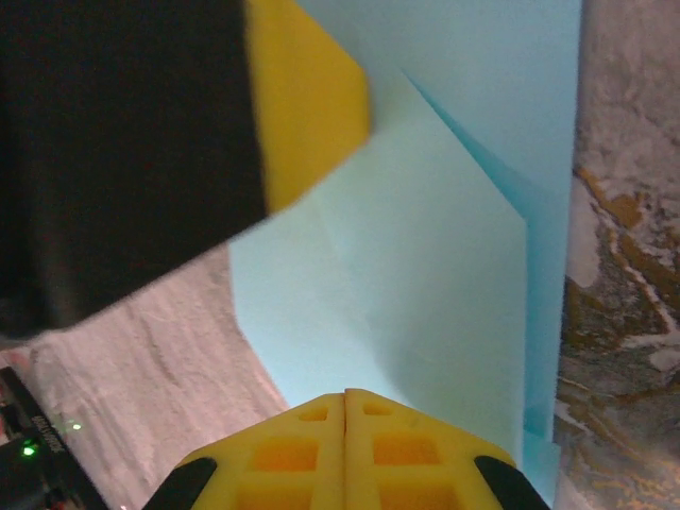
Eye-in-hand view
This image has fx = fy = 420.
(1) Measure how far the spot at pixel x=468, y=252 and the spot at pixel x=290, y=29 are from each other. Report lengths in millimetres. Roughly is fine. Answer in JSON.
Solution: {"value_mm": 54}
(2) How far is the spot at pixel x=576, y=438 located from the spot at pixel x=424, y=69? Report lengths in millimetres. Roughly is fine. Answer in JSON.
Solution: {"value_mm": 80}
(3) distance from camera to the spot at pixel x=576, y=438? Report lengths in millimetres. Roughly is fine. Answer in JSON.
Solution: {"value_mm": 82}
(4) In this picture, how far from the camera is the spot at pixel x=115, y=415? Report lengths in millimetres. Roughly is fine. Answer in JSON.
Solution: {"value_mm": 237}
